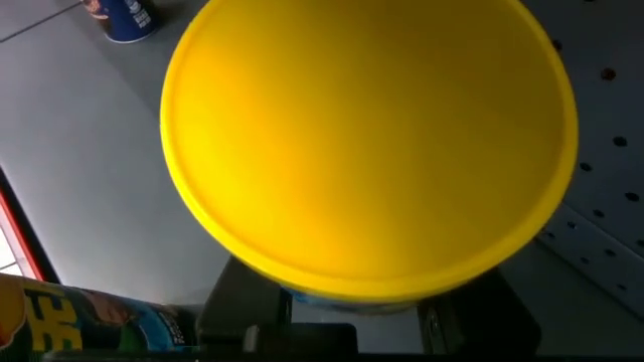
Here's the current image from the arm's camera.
Question: How far is the spot at (46, 159) from where the picture was taken? Reply in plain English.
Answer: Roughly 31.1 cm.

Question: Give an estimate of the distance between the spot at (136, 290) and the spot at (16, 107). Reply in plain English.
Answer: That's roughly 25.6 cm.

Question: Find the depth of the spot at (16, 107). Reply in plain English.
Answer: It's 34.4 cm away.

Question: Tell which is farther away: the spot at (128, 23) or the spot at (136, 290). Reply in plain English.
Answer: The spot at (128, 23), it's more distant.

Question: What's nearer the camera in this picture, the spot at (621, 149) or the spot at (107, 128)? Reply in plain English.
Answer: Should be the spot at (621, 149).

Question: How far off is the spot at (149, 223) from whoever took this picture? Reply in plain English.
Answer: Somewhere near 27.6 cm.

Question: Measure how far the spot at (621, 149) and the spot at (46, 159) are from each other. Reply in plain English.
Answer: Somewhere around 43.5 cm.

Question: If I drew a straight line from the spot at (107, 128) to the spot at (128, 23), how long would it be? Reply in plain English.
Answer: approx 12.0 cm

